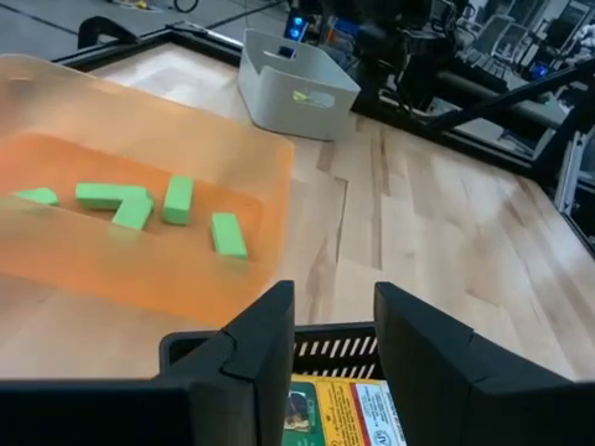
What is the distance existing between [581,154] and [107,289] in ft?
2.430

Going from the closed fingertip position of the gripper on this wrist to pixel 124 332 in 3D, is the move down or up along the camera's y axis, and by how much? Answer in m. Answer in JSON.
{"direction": "down", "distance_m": 0.038}

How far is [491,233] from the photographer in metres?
0.482

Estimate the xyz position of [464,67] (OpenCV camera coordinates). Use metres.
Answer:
(0.364, -0.339, 0.873)

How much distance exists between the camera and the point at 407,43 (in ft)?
2.055

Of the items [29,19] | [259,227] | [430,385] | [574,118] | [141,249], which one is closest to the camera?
[430,385]

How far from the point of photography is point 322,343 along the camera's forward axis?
0.680 ft

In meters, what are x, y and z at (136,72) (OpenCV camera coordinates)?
(-0.211, -0.198, 0.527)

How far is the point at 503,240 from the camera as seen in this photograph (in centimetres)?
47.9

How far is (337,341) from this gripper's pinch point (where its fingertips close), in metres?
0.111

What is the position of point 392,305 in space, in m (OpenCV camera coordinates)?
(0.021, 0.019, 0.090)

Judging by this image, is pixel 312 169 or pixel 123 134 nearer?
pixel 123 134

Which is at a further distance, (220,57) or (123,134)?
(220,57)

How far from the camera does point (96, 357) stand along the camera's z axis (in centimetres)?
19.5

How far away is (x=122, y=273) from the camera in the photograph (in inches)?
8.50

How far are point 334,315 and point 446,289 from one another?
13.1cm

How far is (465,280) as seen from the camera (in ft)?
1.266

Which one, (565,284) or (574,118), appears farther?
(574,118)

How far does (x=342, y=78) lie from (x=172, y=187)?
12.81 inches

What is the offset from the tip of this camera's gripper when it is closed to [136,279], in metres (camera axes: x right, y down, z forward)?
(-0.098, 0.011, 0.108)

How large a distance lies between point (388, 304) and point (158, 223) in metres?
0.253

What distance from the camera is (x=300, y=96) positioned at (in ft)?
1.574

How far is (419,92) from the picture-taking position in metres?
0.877

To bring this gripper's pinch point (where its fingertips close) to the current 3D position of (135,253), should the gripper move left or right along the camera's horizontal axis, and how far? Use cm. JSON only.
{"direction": "left", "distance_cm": 9.6}

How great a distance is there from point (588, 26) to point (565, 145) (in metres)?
3.207

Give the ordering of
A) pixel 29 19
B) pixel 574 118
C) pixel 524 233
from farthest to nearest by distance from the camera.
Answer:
pixel 29 19 > pixel 574 118 > pixel 524 233

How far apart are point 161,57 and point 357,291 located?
471mm
